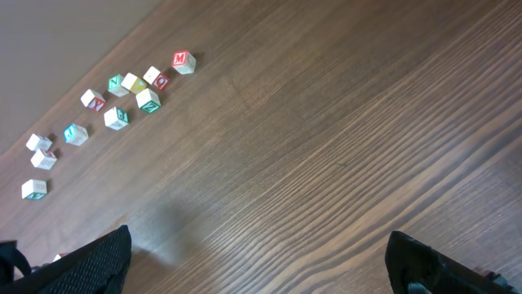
(1) With image x growing to the right, if the target is the pale wooden cube at (38, 142) and the gripper is at the numbered block at (183, 60), is the error (target x minus gripper x) negative or positive?
Solution: negative
(2) Knock the numbered block at (183, 60) into the pale wooden cube at (38, 142): which way does the pale wooden cube at (38, 142) go on camera, left or right?
Solution: left
(3) Ranking the objects by how close they appear to the image's bottom edge, closest first, does the pale wooden cube at (38, 142) rank above the numbered block at (183, 60)?
Solution: yes
